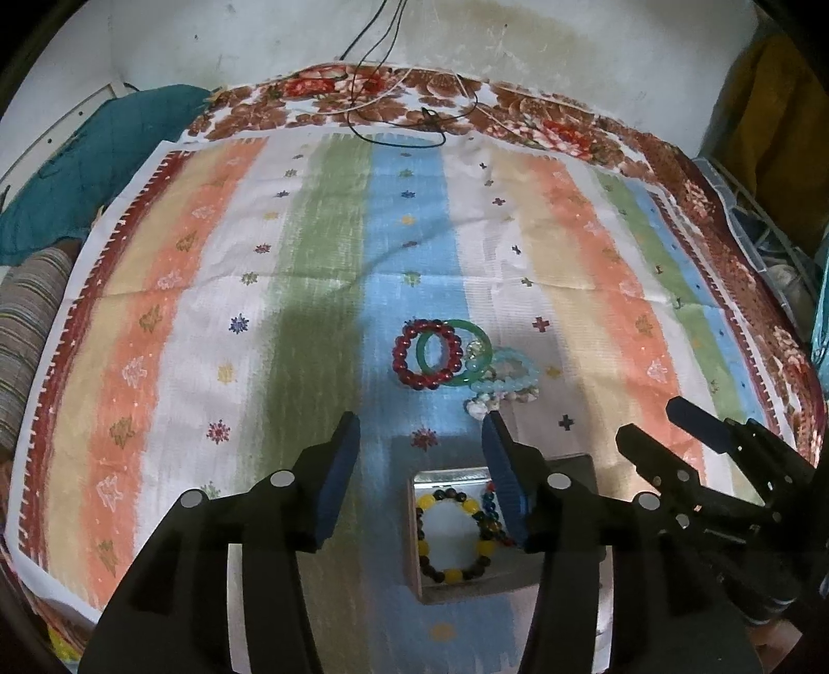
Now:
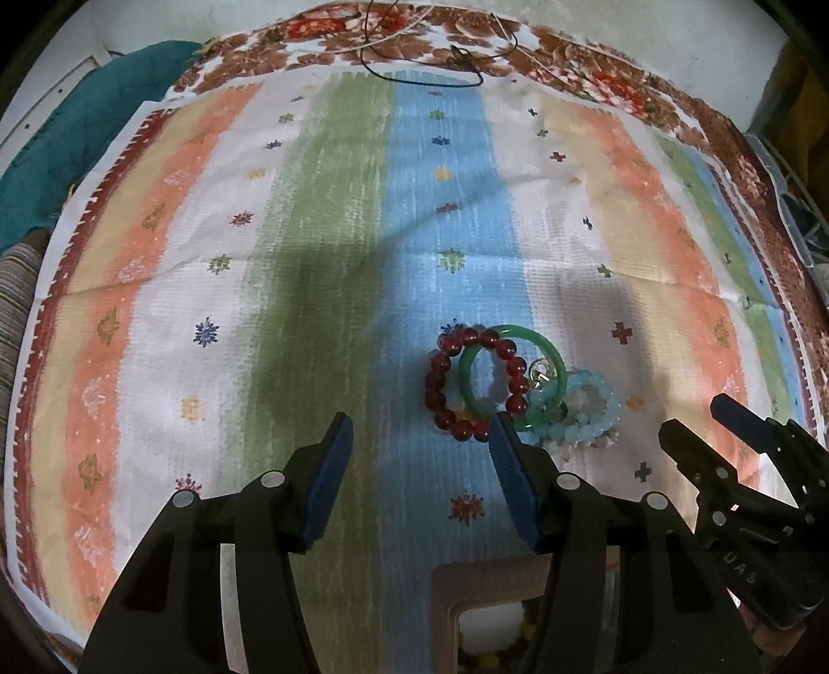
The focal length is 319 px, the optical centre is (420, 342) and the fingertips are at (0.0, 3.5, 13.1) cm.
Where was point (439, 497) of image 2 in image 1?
[404, 431]
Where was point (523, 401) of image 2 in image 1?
[462, 366]
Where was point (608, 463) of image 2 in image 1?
[532, 412]
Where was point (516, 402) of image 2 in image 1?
[456, 367]
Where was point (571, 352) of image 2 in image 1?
[498, 337]
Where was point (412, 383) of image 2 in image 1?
[384, 356]
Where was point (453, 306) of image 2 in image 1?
[412, 308]
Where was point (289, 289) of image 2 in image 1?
[300, 296]
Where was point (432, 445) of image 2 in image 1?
[398, 395]
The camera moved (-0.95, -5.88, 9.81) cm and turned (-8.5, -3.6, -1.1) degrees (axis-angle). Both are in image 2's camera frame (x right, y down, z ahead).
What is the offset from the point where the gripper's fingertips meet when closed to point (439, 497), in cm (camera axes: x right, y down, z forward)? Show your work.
Match in image 1: (404, 431)
Lens distortion: too large to triangulate
Depth ≈ 17.7 cm
Right of the camera ≈ 1.2 cm
Down from the camera ≈ 9.4 cm
Offset = (right, down, depth) − fingertips = (1.2, 9.4, 17.7) − (0.0, 3.5, 13.1) = (1.2, 5.9, 4.6) cm
Between the fingers? no
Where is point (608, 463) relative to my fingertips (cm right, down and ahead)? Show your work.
Match in image 1: (532, 412)
Lens distortion: too large to triangulate
Depth ≈ 18.8 cm
Right of the camera ≈ 13.5 cm
Down from the camera ≈ 8.7 cm
Offset = (right, down, depth) − fingertips = (13.5, 8.7, 18.8) − (0.0, 3.5, 13.1) = (13.5, 5.2, 5.7) cm
Between the fingers? no
